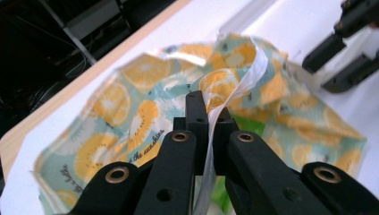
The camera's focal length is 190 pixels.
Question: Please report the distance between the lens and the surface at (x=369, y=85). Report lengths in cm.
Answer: about 24.4 cm

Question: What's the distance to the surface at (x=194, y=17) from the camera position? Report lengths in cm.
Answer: about 47.2 cm

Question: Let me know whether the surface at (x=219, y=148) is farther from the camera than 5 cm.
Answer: yes

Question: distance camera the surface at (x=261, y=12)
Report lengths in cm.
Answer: about 40.4 cm

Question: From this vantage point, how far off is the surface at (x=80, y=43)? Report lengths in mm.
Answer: about 1598 mm

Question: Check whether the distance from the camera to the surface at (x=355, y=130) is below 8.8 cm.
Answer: no

